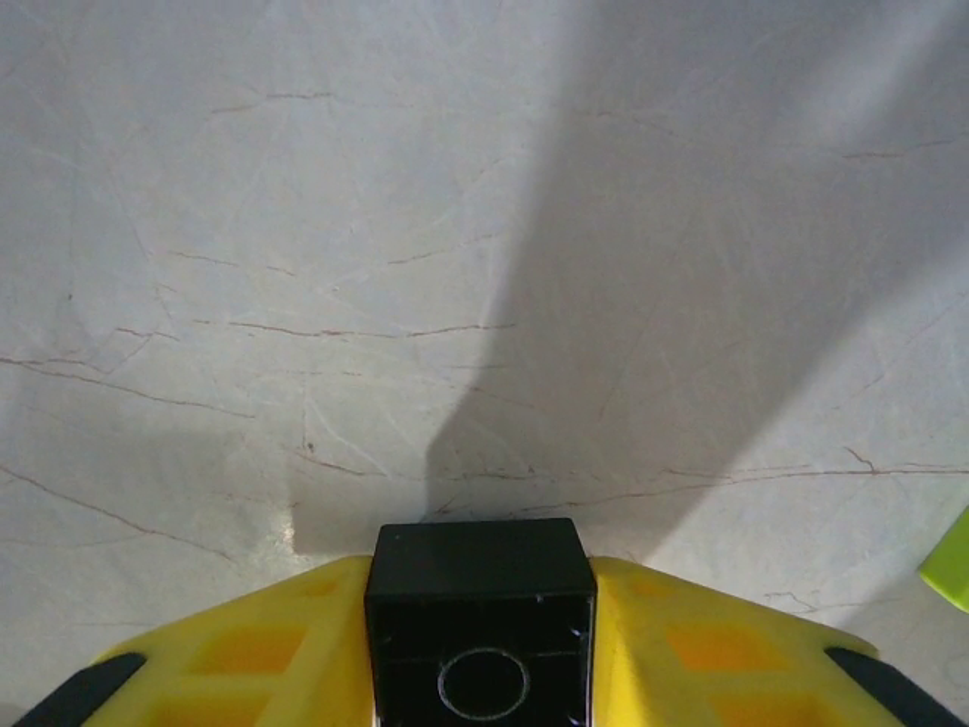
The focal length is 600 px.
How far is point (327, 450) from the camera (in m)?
0.10
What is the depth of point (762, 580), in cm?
11.0
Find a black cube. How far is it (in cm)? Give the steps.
Position in the image: (479, 606)
Opposite edges: (367, 622), (592, 622)
Apparent size = 592 - 367 = 225 px
Real size ≈ 3.1 cm
Depth = focal length × real size / apparent size = 600 × 3.1 / 225 = 8.3 cm
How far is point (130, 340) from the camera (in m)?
0.09
